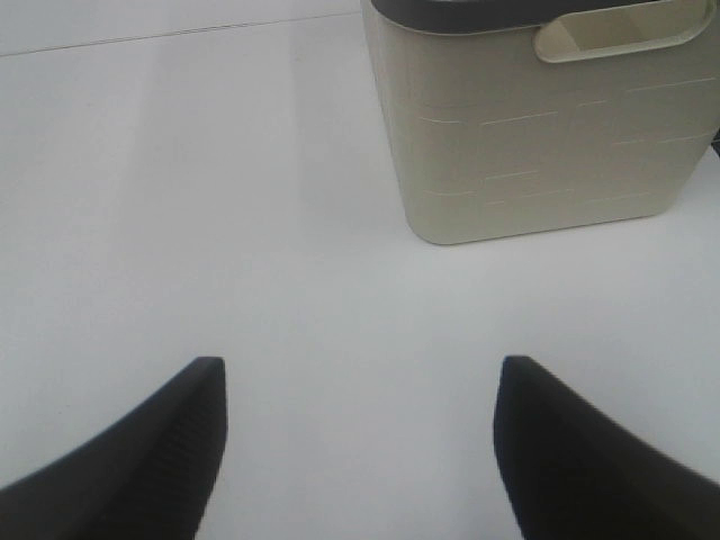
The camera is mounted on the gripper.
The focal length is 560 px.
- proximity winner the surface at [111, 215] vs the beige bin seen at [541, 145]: The beige bin seen at [541, 145]
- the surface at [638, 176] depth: 40 centimetres
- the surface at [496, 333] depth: 40 centimetres
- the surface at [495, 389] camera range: 37 centimetres
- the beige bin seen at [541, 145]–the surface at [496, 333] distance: 13 centimetres
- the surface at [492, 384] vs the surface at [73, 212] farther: The surface at [73, 212]
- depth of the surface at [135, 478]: 8 centimetres
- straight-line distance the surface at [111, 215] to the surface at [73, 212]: 4 centimetres
